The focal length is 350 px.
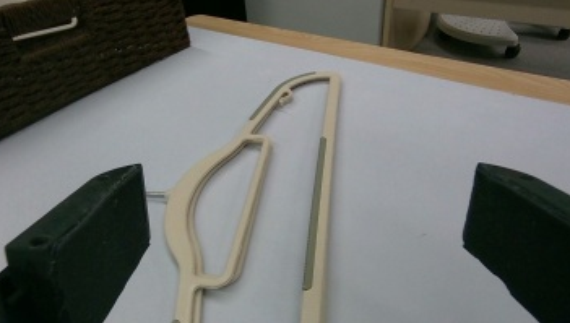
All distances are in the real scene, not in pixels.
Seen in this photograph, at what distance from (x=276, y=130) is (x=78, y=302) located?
29.7 cm

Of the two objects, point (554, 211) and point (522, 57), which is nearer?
point (554, 211)

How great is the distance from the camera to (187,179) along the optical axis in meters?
0.303

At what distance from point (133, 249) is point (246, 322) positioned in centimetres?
14.6

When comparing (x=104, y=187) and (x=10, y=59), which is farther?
(x=10, y=59)

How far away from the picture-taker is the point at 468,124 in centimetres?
33.4

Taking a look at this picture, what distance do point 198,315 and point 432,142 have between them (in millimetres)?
239

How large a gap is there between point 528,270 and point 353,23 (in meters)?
1.573

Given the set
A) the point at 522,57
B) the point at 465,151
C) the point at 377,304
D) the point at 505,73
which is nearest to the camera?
the point at 377,304

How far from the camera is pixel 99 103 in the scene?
42.8cm

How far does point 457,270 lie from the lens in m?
0.223

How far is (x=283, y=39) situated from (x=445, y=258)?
44.1 centimetres

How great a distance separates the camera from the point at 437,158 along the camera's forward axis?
0.991 ft

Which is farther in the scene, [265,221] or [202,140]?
[202,140]

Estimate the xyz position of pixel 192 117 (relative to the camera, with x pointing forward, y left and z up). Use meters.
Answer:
(0.384, 0.102, 0.048)

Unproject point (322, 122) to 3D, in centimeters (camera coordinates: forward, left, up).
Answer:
(35.6, -3.7, 3.9)

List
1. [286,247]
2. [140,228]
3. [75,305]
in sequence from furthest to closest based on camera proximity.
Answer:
[286,247] → [140,228] → [75,305]

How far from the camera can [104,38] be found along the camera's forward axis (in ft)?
1.416

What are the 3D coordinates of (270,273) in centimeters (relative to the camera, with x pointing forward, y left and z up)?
(23.2, 1.0, -7.3)

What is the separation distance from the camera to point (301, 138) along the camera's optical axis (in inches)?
13.34

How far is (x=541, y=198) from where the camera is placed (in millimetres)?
77

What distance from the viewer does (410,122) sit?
34.3 cm

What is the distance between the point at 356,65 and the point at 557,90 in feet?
0.729
